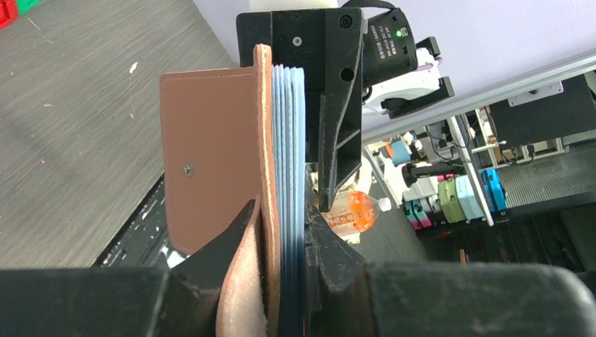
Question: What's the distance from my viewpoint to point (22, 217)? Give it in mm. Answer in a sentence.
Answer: Point (22, 217) sits about 390 mm away.

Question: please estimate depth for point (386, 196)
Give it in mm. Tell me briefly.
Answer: Close to 1591 mm.

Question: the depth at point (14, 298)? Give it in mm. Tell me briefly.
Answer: 31 mm or so.

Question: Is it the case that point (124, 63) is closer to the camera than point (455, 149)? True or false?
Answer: true

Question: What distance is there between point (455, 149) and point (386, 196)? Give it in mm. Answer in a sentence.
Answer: It's about 554 mm.

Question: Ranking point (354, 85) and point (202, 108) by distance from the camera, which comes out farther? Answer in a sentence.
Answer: Point (354, 85) is more distant.

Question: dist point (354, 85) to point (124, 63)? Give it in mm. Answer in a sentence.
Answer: My estimate is 478 mm.

